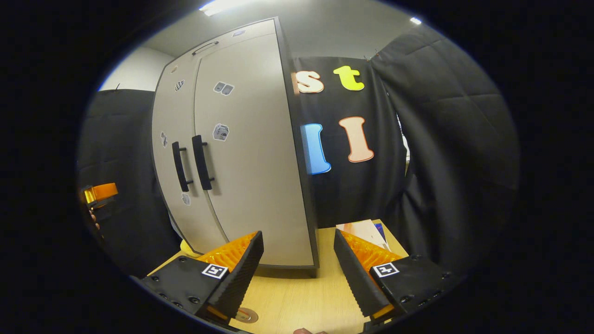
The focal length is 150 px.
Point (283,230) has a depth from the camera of 34.3 cm.
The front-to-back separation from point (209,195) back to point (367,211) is 56.0 cm.
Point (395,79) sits 59.3 cm from the camera.
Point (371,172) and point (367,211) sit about 30.2 cm from each other.
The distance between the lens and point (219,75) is 26.3 cm.
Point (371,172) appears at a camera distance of 85.6 cm.
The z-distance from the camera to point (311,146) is 75.5 cm.
